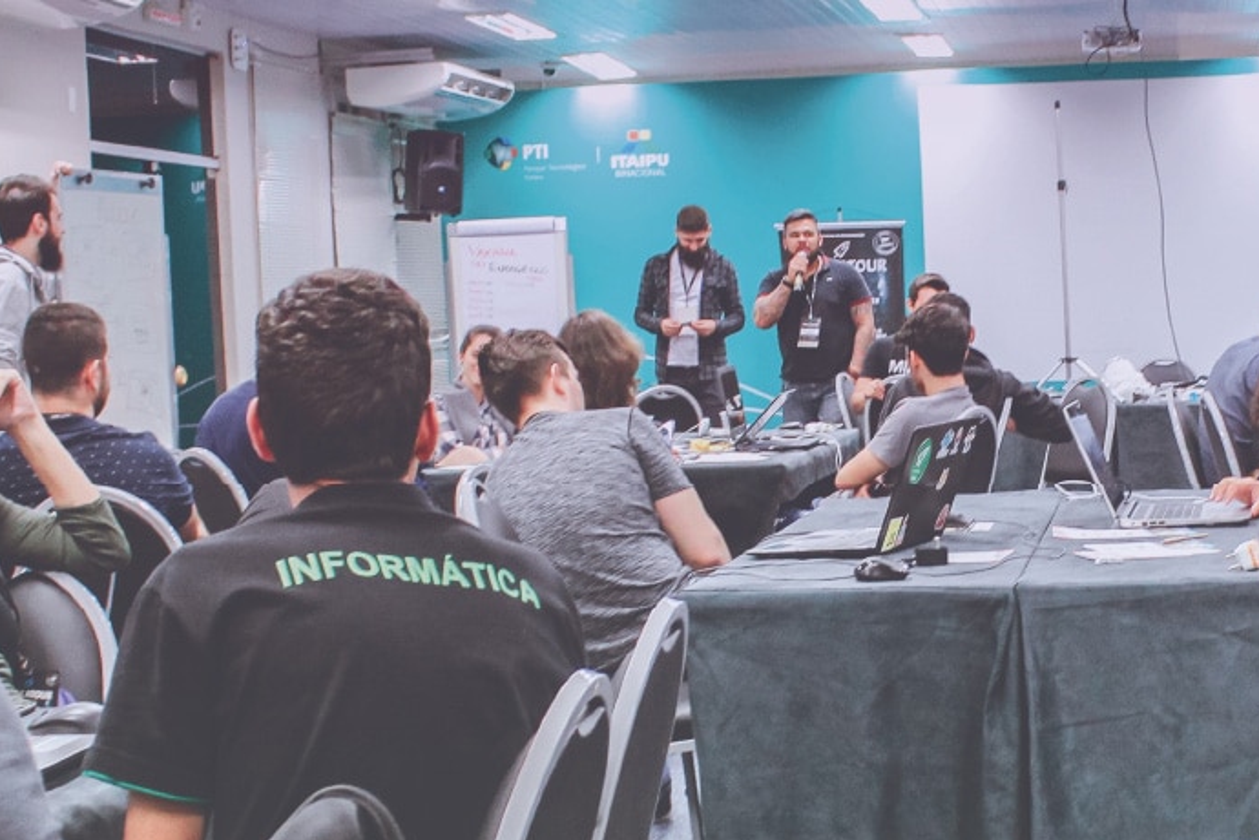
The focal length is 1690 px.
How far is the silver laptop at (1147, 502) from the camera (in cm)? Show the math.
Endpoints: (1063, 414), (1248, 521)
Actual span: about 44.3 cm
Span in the image = sqrt((1248 - 1063)^2 + (521 - 414)^2) = 214 px
Depth = focal length * actual span / span in the image = 1690 * 44.3 / 214 = 349.8 cm
